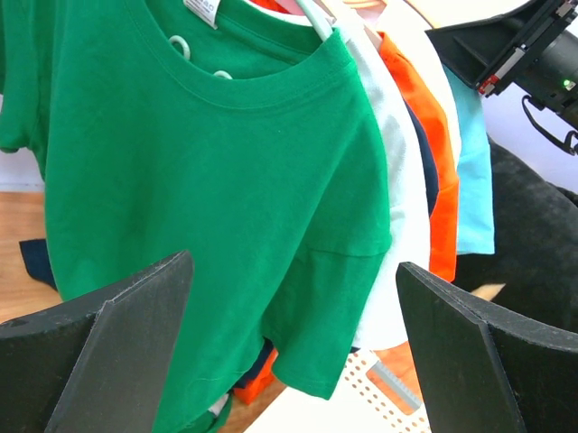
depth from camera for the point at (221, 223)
284 mm

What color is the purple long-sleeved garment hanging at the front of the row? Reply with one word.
Green

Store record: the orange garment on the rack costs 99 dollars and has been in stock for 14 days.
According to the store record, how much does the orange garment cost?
99 dollars

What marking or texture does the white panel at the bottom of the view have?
It is covered with rows of small dots or holes.

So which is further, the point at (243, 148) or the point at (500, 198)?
the point at (500, 198)

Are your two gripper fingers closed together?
No, the two fingers are spread apart.

